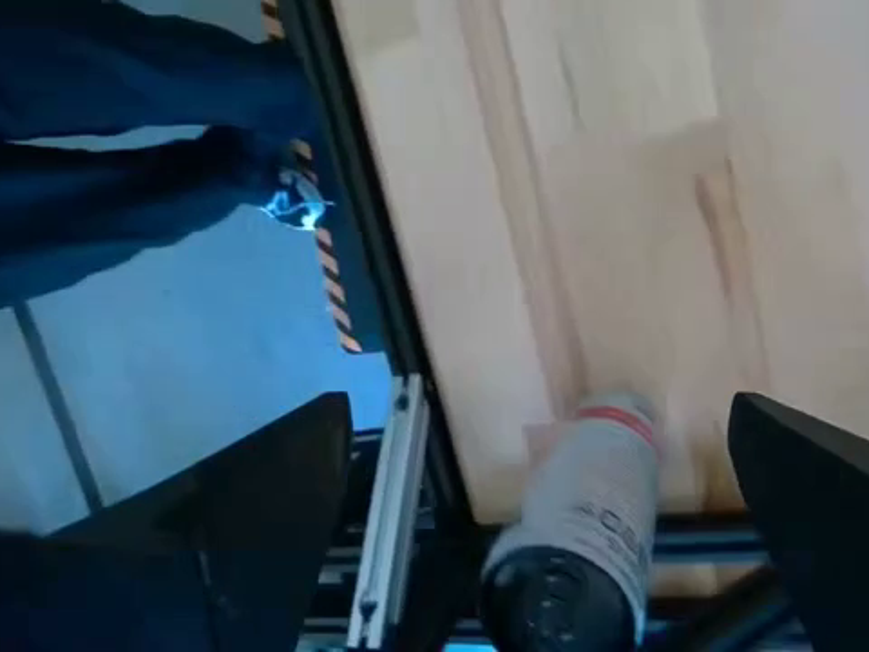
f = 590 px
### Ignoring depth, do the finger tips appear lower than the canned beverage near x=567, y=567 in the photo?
no

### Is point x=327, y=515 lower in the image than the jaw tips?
yes

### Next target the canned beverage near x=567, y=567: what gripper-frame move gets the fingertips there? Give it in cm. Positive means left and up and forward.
-1.4, -8.6, 5.7

